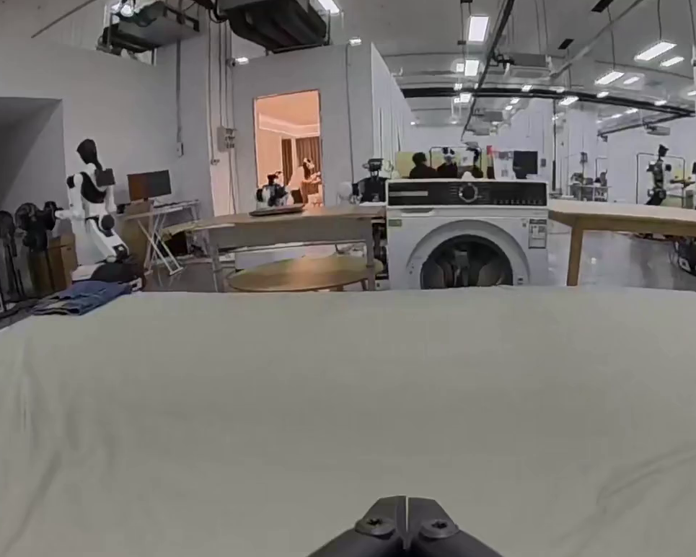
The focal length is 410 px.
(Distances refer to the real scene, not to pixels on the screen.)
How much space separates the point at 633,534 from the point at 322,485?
285 millimetres

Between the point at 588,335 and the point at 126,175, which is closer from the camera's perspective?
the point at 588,335

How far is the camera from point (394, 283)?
1.509 metres

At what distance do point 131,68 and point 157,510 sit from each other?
6468 mm

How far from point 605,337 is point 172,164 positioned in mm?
6564

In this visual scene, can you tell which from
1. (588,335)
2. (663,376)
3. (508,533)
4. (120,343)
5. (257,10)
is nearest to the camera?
(508,533)

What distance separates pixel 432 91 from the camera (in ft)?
24.737

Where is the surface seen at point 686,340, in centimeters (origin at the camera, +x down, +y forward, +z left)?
(10.1, 57.8, -62.4)

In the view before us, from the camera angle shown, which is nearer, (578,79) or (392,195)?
(392,195)

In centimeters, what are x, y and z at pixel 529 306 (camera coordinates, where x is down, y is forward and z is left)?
(5.8, 83.6, -39.7)

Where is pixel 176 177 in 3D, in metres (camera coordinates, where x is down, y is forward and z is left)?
(-1.611, 6.051, 2.710)

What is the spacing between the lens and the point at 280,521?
31.1 centimetres

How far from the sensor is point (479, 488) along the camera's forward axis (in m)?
0.326

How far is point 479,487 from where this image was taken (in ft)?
1.074

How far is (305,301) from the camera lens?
101.3 cm

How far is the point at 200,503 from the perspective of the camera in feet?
1.099

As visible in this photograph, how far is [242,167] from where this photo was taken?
21.586 feet

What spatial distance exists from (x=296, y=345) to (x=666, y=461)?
59.0 cm

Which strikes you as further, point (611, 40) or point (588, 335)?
point (611, 40)

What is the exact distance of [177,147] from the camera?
19.537 ft

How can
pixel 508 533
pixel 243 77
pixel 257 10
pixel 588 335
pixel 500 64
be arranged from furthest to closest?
pixel 500 64 > pixel 243 77 > pixel 257 10 > pixel 588 335 > pixel 508 533

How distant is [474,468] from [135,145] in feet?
20.354

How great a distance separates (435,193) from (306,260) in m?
1.059
